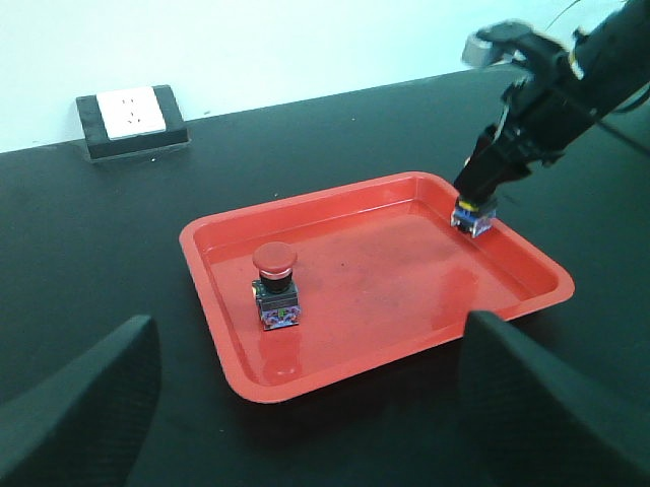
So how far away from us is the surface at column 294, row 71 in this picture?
About 0.928 m.
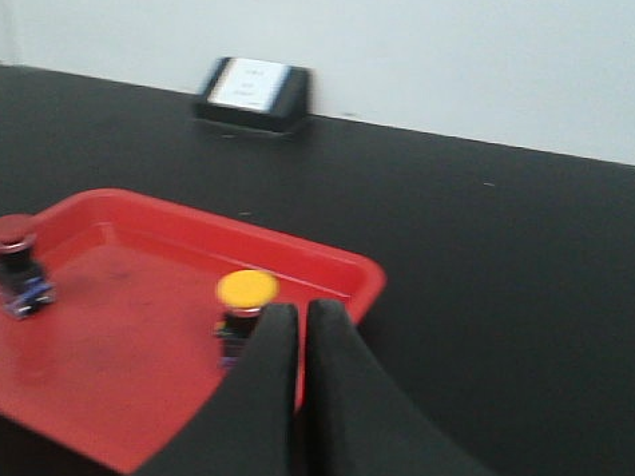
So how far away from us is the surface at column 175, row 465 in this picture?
About 0.071 m.
